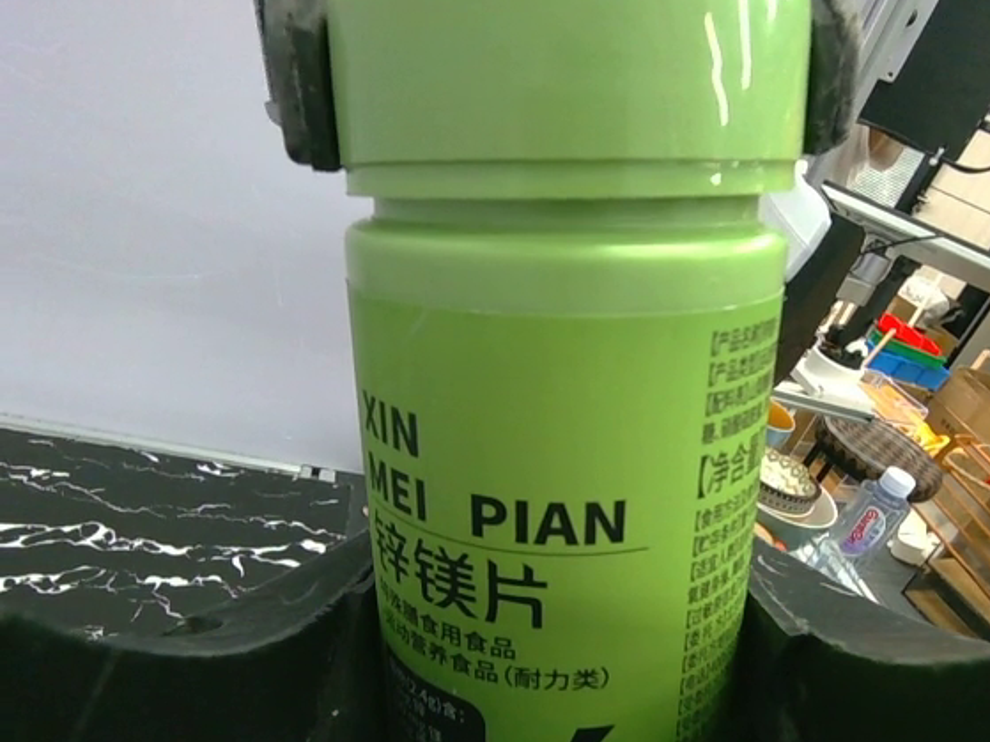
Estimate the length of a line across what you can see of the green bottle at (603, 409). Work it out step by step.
Actual span ≈ 4.5 cm
Opposite edges: (360, 409), (765, 409)
Apparent span = 765 - 360 = 405 px
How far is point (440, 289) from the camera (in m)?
0.063
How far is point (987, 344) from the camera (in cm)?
436.4
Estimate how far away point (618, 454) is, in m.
0.067
